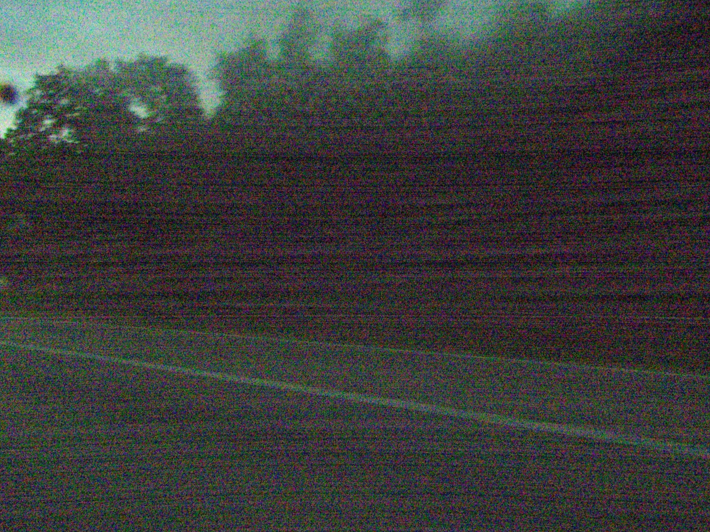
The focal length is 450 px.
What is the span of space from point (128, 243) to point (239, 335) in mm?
14727

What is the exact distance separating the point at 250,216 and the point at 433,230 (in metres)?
8.24

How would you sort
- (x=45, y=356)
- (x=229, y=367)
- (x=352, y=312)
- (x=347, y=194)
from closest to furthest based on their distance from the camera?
(x=229, y=367), (x=45, y=356), (x=352, y=312), (x=347, y=194)

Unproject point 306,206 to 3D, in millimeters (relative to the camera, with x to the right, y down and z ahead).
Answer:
(-1890, -2218, 17699)

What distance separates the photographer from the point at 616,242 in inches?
470

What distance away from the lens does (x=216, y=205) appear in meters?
20.1

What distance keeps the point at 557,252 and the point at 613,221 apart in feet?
5.06

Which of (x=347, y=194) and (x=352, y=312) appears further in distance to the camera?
(x=347, y=194)

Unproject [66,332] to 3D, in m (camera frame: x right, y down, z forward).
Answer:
(-8.30, 1.85, 12.86)

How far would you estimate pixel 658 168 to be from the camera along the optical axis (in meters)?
11.8

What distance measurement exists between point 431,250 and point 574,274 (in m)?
4.20

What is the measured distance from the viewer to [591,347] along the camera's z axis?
8542 mm

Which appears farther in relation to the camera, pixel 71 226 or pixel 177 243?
pixel 71 226

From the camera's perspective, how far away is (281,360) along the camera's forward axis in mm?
8353

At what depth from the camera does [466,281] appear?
14106 millimetres

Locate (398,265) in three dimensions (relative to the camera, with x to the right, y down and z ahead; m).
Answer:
(1.50, 0.00, 15.53)

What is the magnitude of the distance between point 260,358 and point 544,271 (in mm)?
8395

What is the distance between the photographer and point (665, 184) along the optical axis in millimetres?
11591

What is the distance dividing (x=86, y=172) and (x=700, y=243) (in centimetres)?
3046

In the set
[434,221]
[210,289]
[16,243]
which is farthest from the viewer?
[16,243]

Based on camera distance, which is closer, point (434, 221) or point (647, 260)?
point (647, 260)

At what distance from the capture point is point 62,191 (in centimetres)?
2851

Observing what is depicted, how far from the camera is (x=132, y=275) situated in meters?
22.7
